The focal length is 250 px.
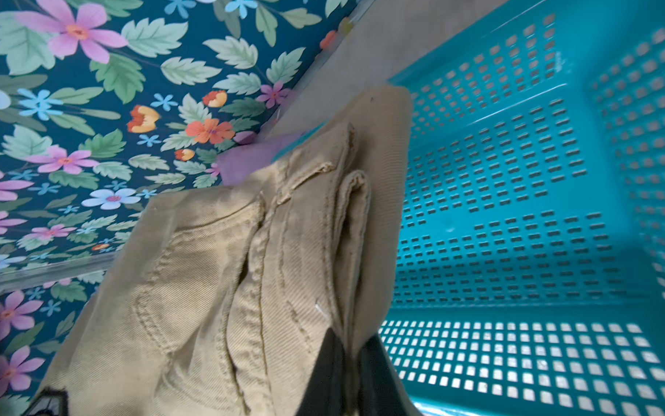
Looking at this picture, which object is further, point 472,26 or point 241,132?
point 241,132

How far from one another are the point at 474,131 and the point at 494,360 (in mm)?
201

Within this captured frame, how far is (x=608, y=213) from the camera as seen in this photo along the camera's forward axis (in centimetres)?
19.6

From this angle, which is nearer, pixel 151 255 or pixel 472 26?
pixel 472 26

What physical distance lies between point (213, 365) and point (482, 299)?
26.0cm

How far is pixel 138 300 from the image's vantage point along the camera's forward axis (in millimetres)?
188

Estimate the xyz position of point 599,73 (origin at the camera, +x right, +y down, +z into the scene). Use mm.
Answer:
(204, -96, 178)

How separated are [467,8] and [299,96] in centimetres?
25.7

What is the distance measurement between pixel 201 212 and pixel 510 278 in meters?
0.29

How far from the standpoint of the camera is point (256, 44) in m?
0.34

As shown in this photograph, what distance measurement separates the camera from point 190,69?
1.121 feet

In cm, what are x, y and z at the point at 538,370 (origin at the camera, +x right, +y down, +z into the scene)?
(16.0, 11.7, 18.7)

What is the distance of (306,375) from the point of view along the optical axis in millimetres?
88

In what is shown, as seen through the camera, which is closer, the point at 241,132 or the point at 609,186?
the point at 609,186

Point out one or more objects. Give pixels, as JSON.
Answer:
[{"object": "tan layers", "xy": [230, 271]}]

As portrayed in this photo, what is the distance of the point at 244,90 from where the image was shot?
0.40 m

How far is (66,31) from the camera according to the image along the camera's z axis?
257 millimetres

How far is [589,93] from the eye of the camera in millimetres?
190
